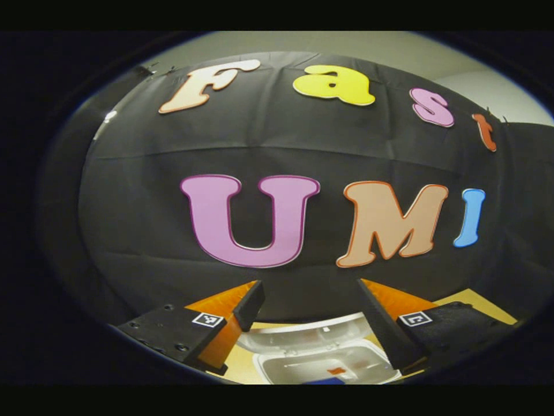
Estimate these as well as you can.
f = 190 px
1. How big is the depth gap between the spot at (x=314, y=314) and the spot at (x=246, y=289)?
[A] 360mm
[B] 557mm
A
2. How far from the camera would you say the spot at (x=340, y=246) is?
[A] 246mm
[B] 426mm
B
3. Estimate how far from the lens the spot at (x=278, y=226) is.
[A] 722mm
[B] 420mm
B
